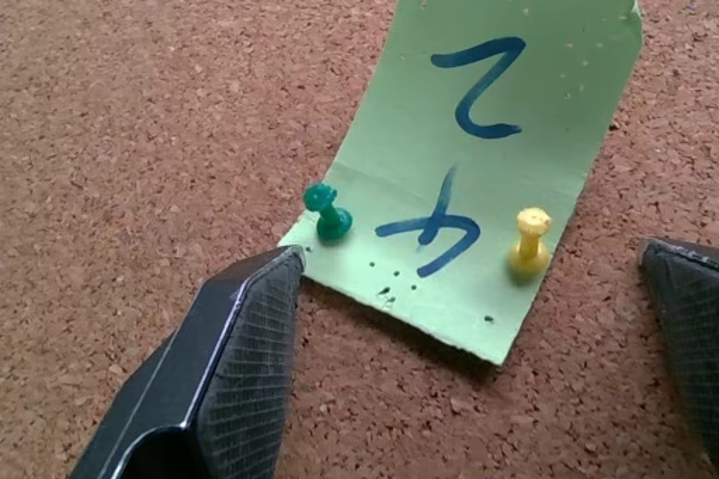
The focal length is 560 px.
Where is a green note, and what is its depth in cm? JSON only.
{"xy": [480, 125], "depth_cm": 12.0}
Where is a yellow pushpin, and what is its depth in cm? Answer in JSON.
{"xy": [527, 256], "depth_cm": 10.7}
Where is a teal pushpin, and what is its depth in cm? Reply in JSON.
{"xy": [334, 221], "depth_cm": 11.4}
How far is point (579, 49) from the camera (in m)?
0.110
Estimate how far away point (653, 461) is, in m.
0.091
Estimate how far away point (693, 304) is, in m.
0.083
